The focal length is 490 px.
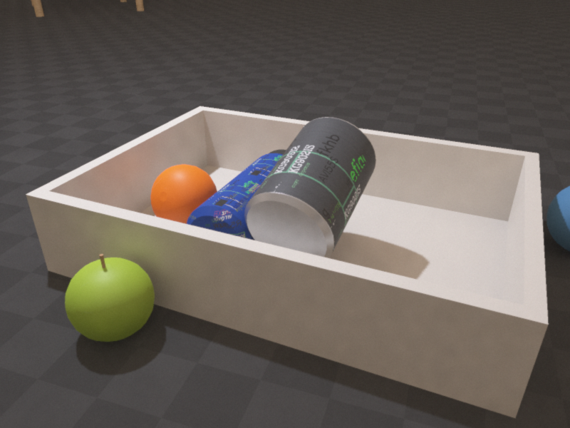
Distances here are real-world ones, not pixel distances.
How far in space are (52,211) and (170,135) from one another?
18.0 cm

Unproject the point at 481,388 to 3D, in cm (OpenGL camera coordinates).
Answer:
(11.9, -10.6, -29.6)

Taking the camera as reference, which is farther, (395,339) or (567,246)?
(567,246)

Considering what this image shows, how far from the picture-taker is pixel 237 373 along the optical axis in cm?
32.6

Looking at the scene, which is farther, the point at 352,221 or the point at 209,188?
the point at 352,221

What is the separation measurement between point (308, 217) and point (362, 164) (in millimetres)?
80

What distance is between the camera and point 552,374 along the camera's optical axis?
325 mm

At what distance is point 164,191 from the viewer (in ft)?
1.460

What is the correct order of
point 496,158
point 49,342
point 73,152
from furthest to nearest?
1. point 73,152
2. point 496,158
3. point 49,342

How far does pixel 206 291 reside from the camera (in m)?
0.356

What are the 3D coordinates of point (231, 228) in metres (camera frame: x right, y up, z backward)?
(-0.042, -0.012, -0.385)

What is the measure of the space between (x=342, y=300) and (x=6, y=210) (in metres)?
0.402

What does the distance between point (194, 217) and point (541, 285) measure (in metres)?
0.254

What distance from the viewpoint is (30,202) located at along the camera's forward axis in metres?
0.392

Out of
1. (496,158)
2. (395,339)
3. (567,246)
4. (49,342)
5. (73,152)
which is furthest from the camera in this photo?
(73,152)

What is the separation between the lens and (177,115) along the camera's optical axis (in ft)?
2.649

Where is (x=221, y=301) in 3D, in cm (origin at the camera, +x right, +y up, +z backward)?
(-4.6, -6.4, -35.4)

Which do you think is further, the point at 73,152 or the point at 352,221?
the point at 73,152

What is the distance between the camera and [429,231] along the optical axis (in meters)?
0.479

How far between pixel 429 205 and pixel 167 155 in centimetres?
29.1

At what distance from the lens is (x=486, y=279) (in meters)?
0.412

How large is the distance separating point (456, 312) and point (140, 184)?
1.134 feet

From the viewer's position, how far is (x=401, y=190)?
20.79 inches
